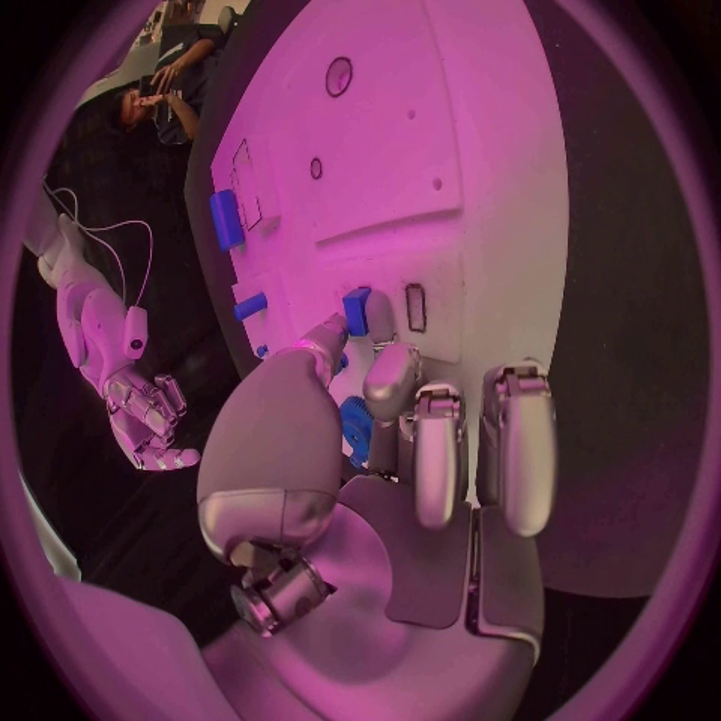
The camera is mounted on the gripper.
> From the camera's point of view, is the small blue peg seen at (356, 311) or the point at (295, 272) farther away?
point at (295, 272)
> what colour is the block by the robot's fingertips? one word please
blue
> What's the straight distance from the small blue peg seen at (356, 311) over to the point at (340, 221), in inches?
2.0
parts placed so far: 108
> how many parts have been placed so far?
108 parts
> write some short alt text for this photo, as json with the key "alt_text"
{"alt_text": "wrist camera view of a robot hand reaching over a pale board with blue parts, with another robot hand off to the left"}
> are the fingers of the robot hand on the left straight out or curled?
mostly curled
